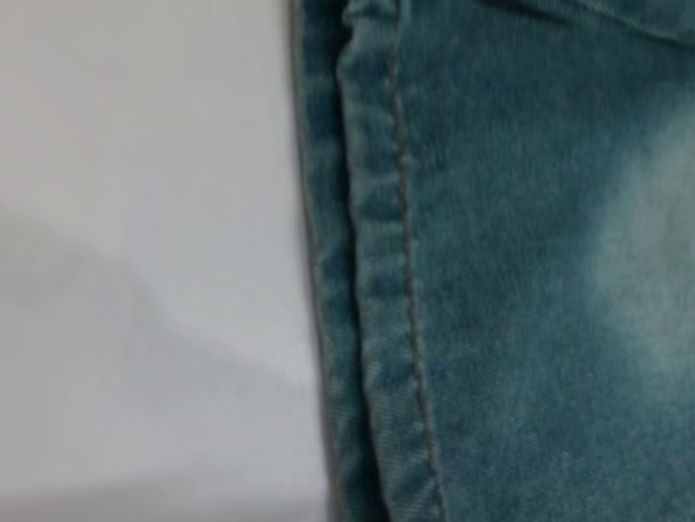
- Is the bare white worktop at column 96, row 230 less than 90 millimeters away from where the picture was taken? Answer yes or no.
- no
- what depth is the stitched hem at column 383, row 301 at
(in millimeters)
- Maybe 197 millimeters.
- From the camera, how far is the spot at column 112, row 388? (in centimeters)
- The spot at column 112, row 388 sits about 16.3 centimeters away.
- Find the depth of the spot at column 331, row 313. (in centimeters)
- Estimated at 19.2 centimeters.
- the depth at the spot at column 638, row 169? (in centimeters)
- Looks like 25.5 centimeters.
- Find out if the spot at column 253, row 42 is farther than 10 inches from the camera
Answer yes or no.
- no
